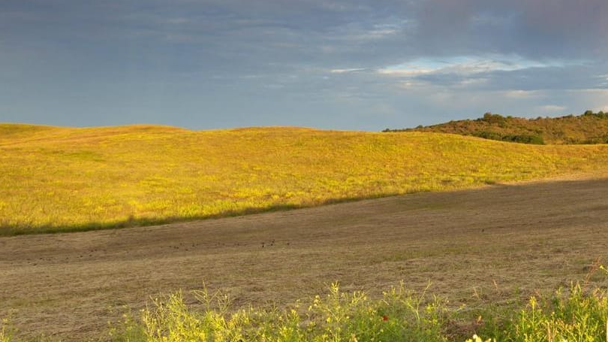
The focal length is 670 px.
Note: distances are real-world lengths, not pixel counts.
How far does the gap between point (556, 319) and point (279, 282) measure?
677 centimetres

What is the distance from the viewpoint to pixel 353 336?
5148 mm

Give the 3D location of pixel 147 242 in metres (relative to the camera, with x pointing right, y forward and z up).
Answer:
(-5.11, 23.61, -2.45)

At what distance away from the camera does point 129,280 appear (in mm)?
13566

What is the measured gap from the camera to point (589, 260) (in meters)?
10.4

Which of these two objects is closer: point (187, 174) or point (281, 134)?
point (187, 174)

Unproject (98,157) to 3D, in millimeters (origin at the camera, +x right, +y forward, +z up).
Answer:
(-14146, 50664, 807)

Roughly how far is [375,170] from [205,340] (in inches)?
1662

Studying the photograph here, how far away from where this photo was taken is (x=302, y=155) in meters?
52.4

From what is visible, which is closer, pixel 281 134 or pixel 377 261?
pixel 377 261

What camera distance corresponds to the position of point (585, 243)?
13013 millimetres

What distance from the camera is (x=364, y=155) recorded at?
173 feet

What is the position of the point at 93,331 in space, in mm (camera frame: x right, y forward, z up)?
(-2517, 8631, -1987)

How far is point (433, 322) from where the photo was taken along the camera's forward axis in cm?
577

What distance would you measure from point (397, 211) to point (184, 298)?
1958 centimetres

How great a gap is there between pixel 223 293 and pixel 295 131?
183 ft

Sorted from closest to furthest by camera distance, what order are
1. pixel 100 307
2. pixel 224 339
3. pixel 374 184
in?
pixel 224 339 → pixel 100 307 → pixel 374 184

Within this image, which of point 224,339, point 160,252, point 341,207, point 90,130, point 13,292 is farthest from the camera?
point 90,130

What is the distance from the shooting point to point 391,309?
23.2ft

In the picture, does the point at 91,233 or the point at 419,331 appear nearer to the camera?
the point at 419,331

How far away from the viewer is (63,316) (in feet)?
32.7

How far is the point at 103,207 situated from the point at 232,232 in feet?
34.0

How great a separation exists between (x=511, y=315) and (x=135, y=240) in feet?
63.2
